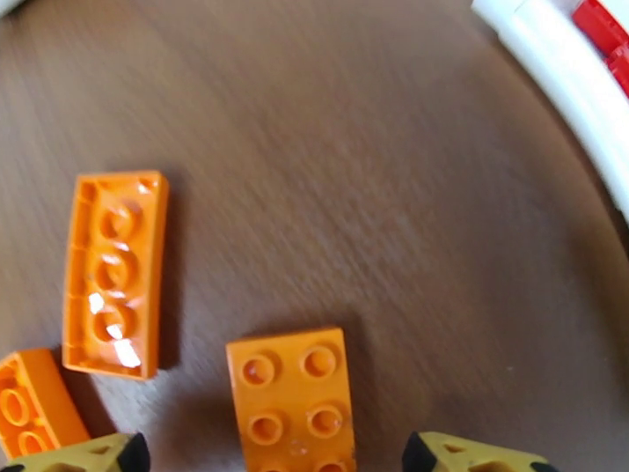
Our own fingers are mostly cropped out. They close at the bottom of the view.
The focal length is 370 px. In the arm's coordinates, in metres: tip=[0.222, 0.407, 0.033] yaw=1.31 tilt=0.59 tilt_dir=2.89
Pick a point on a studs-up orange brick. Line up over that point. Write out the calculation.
Studs-up orange brick: pixel (294, 423)
Spot straight below the gripper: (294, 451)
Error right in the picture: about 0.001 m
Error up in the picture: about 0.009 m
Picture right, in the arm's axes = (cos(yaw), sin(yaw)) = (cos(1.31), sin(1.31)) = (0.258, 0.966)
Picture up, in the arm's axes = (-sin(yaw), cos(yaw)) = (-0.966, 0.258)
Move = error right * picture right + error up * picture up = 0.001 * (0.258, 0.966) + 0.009 * (-0.966, 0.258) = (-0.008, 0.003) m
Target = tip + move = (0.222, 0.407) + (-0.008, 0.003) = (0.214, 0.410) m
Distance to move = sqrt((-0.008)^2 + 0.003^2) = 0.009 m
Lined up already (within 0.02 m)? 0.009 < 0.02, so yes
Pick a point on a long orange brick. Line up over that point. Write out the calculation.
Long orange brick: pixel (113, 273)
Spot straight below the gripper: (294, 451)
Error right in the picture: about -0.056 m
Error up in the picture: about 0.051 m
Picture right, in the arm's axes = (cos(yaw), sin(yaw)) = (cos(1.31), sin(1.31)) = (0.258, 0.966)
Picture up, in the arm's axes = (-sin(yaw), cos(yaw)) = (-0.966, 0.258)
Move = error right * picture right + error up * picture up = -0.056 * (0.258, 0.966) + 0.051 * (-0.966, 0.258) = (-0.064, -0.041) m
Target = tip + move = (0.222, 0.407) + (-0.064, -0.041) = (0.158, 0.366) m
Distance to move = sqrt((-0.064)^2 + (-0.041)^2) = 0.076 m
Lined up already (within 0.02 m)? 0.076 >= 0.02, so no
